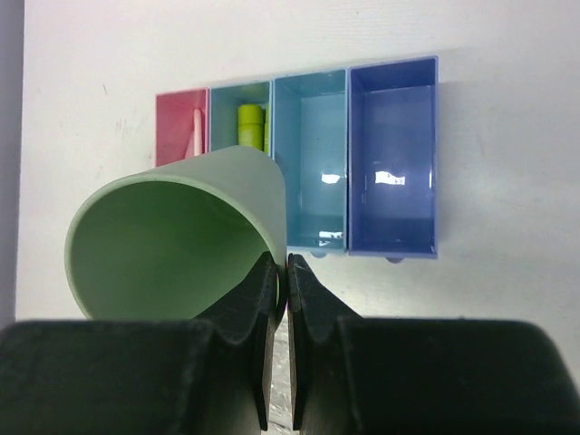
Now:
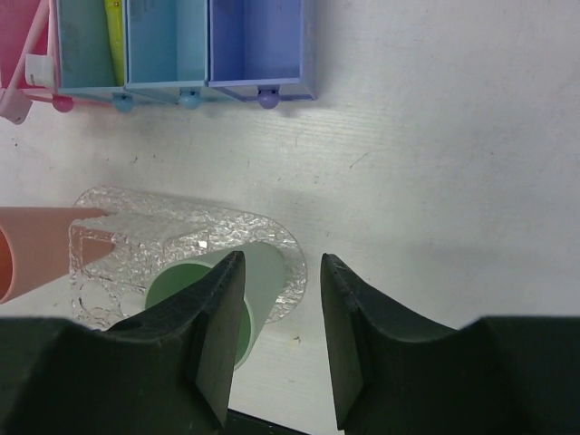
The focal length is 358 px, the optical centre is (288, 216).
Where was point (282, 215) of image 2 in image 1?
hidden
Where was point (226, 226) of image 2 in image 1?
hidden
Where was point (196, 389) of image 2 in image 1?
on the gripper
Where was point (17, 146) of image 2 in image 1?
hidden
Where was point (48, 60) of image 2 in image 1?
hidden
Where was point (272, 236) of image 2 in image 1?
hidden
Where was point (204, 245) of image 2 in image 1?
hidden
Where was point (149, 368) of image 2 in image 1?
on the gripper
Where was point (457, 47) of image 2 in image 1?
[577, 207]
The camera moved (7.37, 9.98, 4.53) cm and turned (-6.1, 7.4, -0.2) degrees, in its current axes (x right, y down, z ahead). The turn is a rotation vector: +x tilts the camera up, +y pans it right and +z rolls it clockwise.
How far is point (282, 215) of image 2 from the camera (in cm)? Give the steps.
Same point in image 1: hidden, so can't triangulate
Depth ≈ 35.7 cm
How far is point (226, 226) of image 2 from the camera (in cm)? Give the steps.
Same point in image 1: hidden, so can't triangulate
Depth ≈ 37.3 cm
